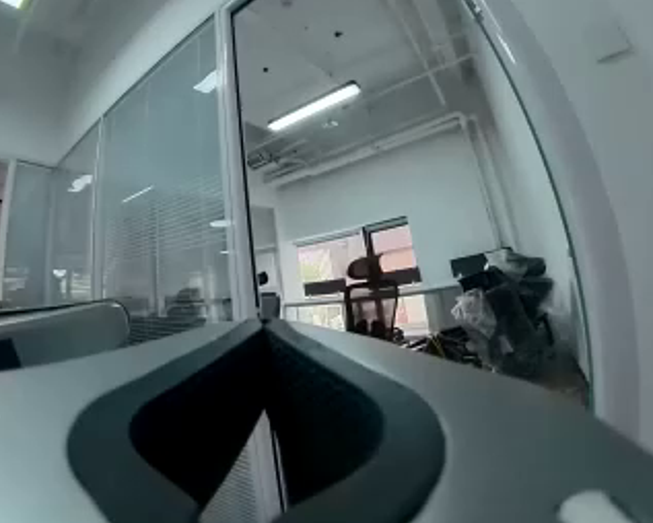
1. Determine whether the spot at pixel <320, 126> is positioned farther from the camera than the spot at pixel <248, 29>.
yes
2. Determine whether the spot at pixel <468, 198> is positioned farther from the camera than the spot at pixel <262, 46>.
yes
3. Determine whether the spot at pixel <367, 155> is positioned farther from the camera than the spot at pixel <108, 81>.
yes
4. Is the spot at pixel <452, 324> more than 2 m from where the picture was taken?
yes
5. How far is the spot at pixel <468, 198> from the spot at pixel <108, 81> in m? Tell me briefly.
Roughly 4.53 m.
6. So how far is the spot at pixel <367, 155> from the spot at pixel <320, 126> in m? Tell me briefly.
Looks like 1.08 m.
